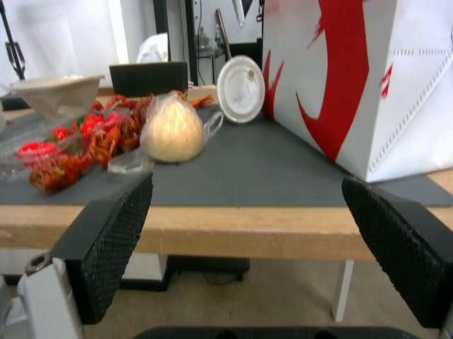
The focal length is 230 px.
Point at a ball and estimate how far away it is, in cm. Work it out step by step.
Location: (171, 130)
Opposite edges: (143, 126), (203, 126)
Size in the image = 203 - 143 = 60 px
True size ~ 8.1 cm
Distance = focal length * true size / size in the image = 230 * 8.1 / 60 = 31.1 cm
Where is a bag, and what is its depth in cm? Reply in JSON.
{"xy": [359, 80], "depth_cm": 22.8}
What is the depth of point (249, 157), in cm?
30.8
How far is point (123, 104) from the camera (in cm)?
50.2
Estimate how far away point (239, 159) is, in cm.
30.8
